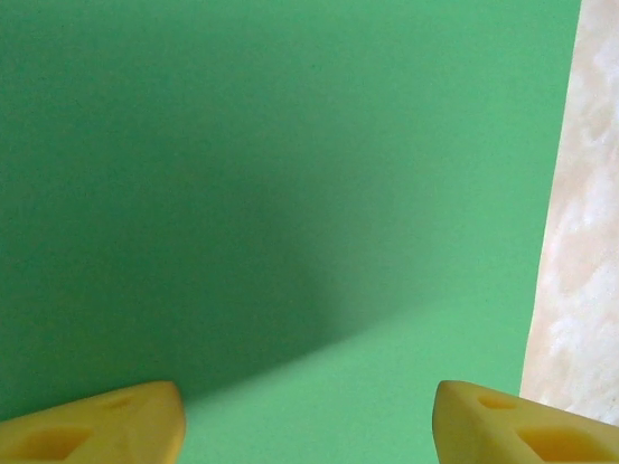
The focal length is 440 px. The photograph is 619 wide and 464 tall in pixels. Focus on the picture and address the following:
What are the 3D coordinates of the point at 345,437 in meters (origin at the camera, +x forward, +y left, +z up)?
(0.117, -0.010, -0.055)

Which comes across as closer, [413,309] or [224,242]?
[224,242]

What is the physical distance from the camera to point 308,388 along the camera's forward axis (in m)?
0.107

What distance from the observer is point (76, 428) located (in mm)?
70

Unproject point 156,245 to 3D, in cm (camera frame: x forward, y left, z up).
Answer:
(8.2, 2.9, -0.3)

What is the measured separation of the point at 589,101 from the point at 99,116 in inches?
5.25

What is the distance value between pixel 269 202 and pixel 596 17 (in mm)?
109

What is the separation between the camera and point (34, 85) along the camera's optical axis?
0.067 meters

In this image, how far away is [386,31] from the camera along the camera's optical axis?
9.4 cm

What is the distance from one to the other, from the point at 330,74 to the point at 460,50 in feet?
0.117

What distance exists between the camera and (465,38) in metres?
0.104

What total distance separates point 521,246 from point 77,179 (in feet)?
0.388

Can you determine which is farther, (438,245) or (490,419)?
(438,245)

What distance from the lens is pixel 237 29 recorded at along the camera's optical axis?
8.0 cm

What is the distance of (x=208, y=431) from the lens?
9.7 centimetres

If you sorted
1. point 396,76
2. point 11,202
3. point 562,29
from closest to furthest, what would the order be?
point 11,202 → point 396,76 → point 562,29

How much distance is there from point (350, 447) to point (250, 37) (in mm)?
104

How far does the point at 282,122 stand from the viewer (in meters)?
0.088

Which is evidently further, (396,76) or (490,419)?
(396,76)

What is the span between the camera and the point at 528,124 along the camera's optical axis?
12.1cm

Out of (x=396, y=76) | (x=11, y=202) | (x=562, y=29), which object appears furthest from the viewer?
(x=562, y=29)

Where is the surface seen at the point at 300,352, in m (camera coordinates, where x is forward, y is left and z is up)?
(0.103, 0.002, -0.028)

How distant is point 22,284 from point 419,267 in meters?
0.087
